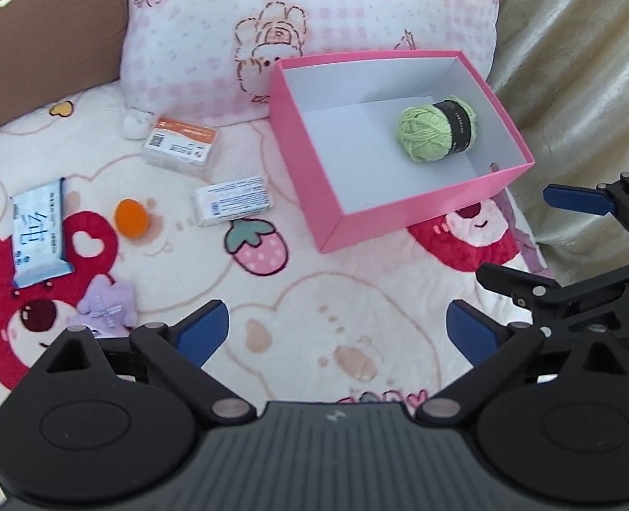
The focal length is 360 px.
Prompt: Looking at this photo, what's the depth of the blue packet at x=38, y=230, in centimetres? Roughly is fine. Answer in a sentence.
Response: The distance between the lens and the blue packet at x=38, y=230 is 32 cm.

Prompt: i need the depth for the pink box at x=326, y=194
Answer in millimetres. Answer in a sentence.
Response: From where the picture was taken, the pink box at x=326, y=194 is about 329 mm away.

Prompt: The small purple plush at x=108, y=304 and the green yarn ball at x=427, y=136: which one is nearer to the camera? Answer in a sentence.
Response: Looking at the small purple plush at x=108, y=304 and the green yarn ball at x=427, y=136, the camera sits closer to the small purple plush.

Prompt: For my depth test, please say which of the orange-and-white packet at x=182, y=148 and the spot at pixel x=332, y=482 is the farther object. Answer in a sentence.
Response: Of the two, the orange-and-white packet at x=182, y=148 and the spot at pixel x=332, y=482, the farther is the orange-and-white packet at x=182, y=148.

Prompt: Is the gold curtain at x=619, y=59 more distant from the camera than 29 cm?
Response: yep

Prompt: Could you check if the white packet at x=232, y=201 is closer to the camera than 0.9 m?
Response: yep

